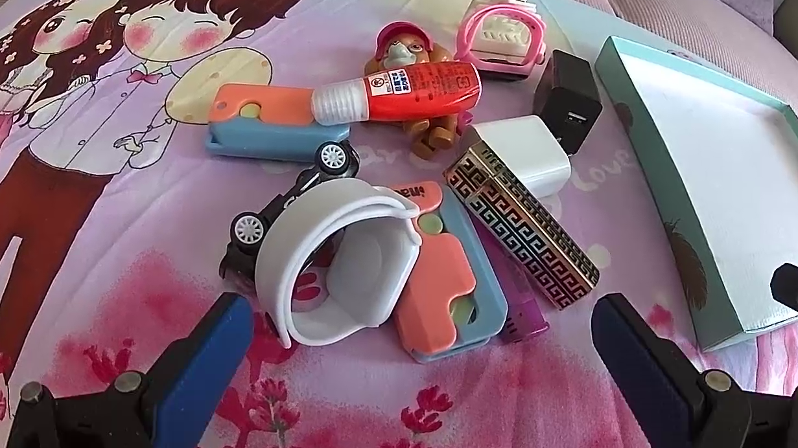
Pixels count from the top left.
| the patterned bar depth estimate (centimeters) | 16 |
| the patterned bar width estimate (centimeters) | 2 |
